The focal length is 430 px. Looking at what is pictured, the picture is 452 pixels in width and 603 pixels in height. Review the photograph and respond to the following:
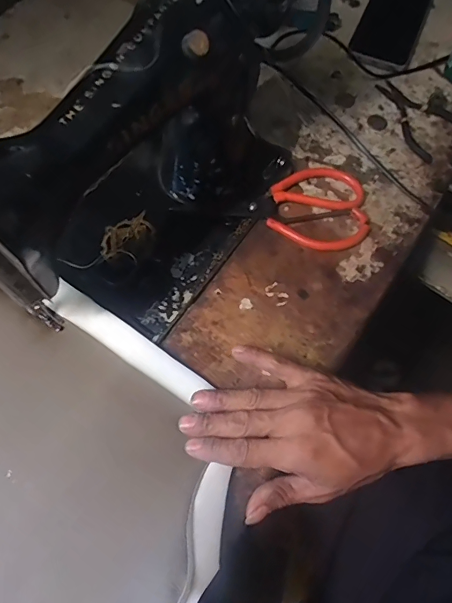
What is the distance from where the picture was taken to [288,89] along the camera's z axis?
1.681 feet

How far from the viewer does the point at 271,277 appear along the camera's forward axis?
42.4 cm

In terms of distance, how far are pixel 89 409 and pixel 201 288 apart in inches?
5.84

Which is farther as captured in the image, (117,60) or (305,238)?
(305,238)

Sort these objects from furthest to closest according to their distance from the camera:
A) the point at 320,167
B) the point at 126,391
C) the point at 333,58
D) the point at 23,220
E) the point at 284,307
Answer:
the point at 333,58, the point at 320,167, the point at 284,307, the point at 126,391, the point at 23,220

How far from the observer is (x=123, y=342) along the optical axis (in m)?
0.391

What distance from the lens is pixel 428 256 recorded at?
1.742ft

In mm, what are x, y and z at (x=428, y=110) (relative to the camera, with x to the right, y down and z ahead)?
(243, -228, 500)

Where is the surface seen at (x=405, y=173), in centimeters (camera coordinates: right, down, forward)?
(20.4, -14.4, 47.2)

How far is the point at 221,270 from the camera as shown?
429mm

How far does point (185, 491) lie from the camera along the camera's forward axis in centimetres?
33.2

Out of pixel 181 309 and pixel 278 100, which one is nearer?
pixel 181 309

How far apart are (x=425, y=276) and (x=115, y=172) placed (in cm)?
41.8

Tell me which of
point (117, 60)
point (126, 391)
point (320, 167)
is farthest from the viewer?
point (320, 167)

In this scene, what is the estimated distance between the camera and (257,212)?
448 millimetres

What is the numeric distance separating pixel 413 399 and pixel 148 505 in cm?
22.6

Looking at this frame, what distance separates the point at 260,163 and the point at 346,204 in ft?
0.343

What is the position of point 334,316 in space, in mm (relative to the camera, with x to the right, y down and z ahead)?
(106, 15, 406)

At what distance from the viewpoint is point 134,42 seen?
295 millimetres

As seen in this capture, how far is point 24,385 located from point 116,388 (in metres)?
0.078

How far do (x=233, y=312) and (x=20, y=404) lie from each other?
0.659ft

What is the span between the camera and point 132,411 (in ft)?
1.207

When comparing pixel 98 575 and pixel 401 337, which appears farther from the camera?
pixel 401 337
